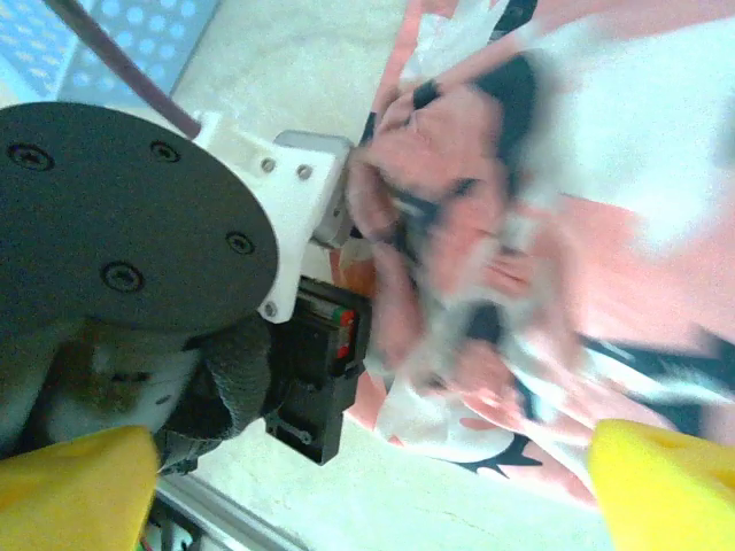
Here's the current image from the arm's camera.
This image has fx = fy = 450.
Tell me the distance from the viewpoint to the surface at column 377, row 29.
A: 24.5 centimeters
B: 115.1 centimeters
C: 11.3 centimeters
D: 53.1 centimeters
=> A
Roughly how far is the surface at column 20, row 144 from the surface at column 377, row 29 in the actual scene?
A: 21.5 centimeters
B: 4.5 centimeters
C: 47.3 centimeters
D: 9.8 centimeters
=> A
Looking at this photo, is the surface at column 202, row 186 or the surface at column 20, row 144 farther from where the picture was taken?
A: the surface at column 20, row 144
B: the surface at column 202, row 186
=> B
